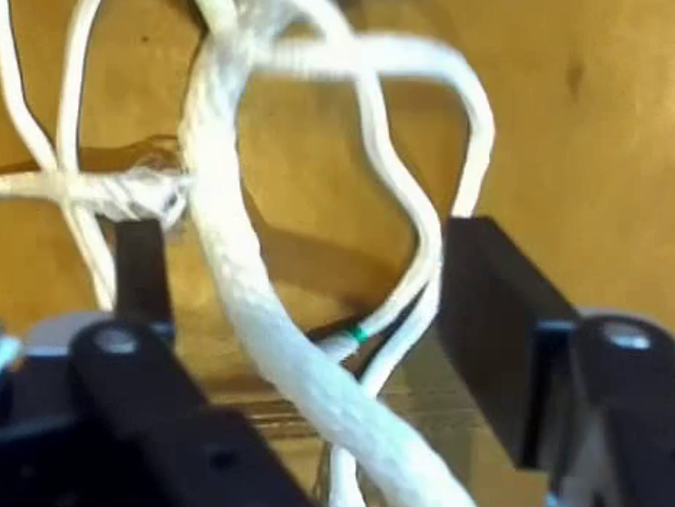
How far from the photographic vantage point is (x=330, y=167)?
1.157ft

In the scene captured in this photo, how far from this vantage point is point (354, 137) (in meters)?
0.352

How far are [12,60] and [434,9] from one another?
0.448 ft

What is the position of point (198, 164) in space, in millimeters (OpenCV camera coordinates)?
(-43, -27, 327)

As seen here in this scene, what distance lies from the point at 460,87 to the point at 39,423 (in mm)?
258

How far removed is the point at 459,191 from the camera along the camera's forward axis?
1.175 ft

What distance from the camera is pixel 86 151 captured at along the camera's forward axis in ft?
1.114

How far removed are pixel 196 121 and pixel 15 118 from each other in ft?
0.199

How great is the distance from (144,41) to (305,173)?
0.068 meters

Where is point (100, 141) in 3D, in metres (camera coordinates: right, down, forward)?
(-0.077, -0.036, 0.340)

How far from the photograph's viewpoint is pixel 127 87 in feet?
1.108

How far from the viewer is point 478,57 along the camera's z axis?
13.87 inches

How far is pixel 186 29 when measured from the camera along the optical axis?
33.7 cm

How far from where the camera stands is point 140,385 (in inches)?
4.46
